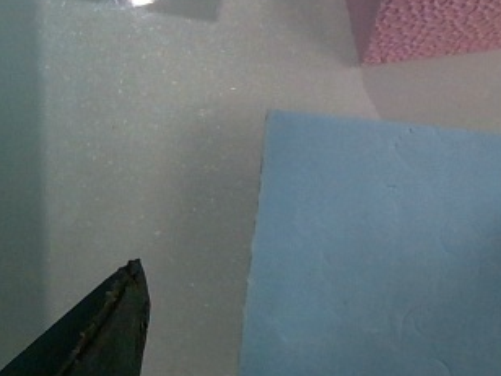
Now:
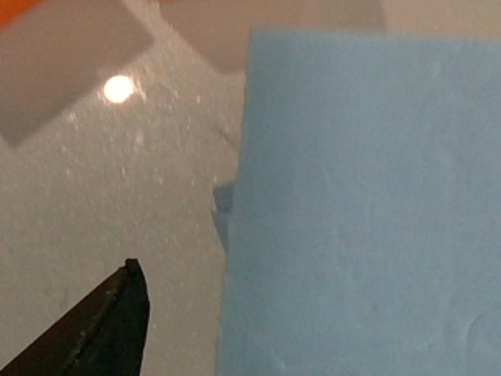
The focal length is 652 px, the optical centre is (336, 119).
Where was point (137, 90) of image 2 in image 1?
out of view
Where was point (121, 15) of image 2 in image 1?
out of view
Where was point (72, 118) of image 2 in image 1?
out of view
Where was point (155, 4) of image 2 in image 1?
out of view
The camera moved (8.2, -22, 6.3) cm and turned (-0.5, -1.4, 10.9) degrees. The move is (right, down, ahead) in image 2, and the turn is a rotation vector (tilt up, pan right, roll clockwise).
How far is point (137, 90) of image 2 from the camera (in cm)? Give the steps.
Same point in image 1: out of view, so can't triangulate
Depth: about 21.8 cm
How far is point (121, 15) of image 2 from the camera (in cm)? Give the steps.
Same point in image 1: out of view, so can't triangulate
Depth: about 22.6 cm
